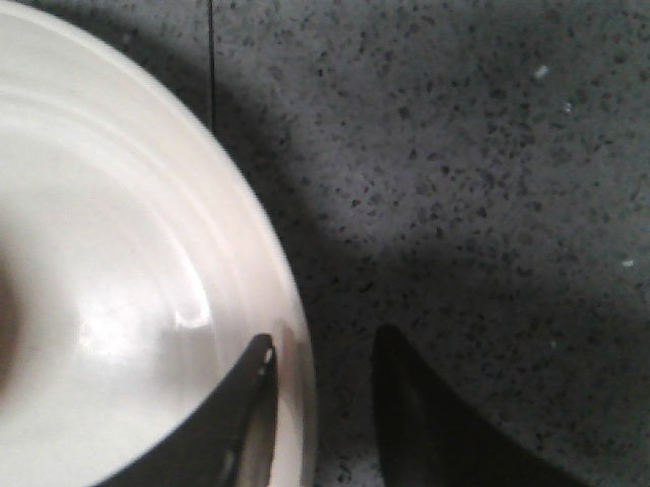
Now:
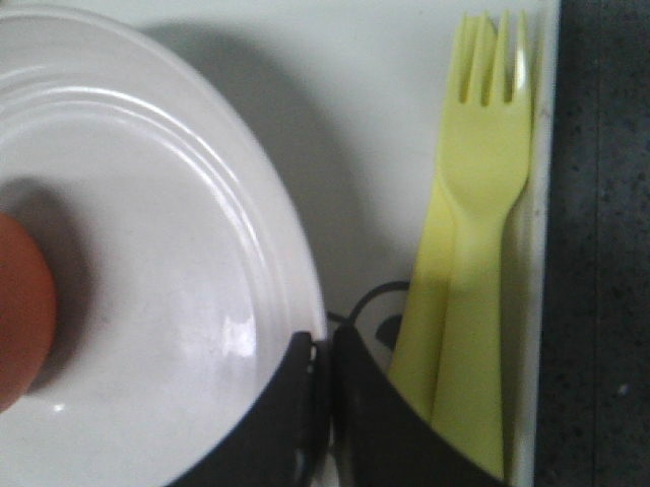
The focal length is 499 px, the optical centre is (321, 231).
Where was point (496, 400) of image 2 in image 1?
out of view
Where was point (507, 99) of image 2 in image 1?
out of view
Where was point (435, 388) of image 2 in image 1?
out of view
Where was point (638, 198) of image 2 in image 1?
out of view
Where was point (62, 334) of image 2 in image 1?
out of view
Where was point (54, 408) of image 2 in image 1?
out of view
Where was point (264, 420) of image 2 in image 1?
on the gripper
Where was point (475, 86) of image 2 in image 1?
out of view
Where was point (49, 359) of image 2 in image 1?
out of view
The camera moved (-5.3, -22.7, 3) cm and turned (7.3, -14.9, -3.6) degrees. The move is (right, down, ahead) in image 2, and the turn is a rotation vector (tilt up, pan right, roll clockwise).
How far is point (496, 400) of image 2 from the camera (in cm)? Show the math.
Match in image 1: out of view, so can't triangulate
Depth: about 12.8 cm
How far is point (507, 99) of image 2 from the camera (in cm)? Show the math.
Match in image 1: out of view, so can't triangulate
Depth: about 13.8 cm
